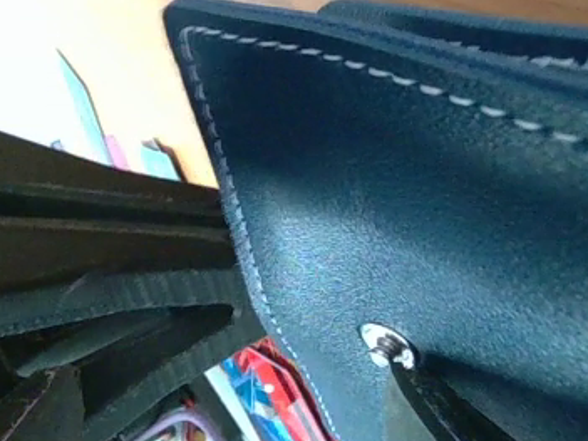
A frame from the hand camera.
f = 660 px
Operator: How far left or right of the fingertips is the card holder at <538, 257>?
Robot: right: 3.0 centimeters
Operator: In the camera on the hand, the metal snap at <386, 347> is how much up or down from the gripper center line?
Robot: up: 0.8 centimeters
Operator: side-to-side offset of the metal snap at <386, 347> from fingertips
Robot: right: 2.2 centimeters
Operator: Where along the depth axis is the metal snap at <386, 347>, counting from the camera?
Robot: 9.4 centimeters
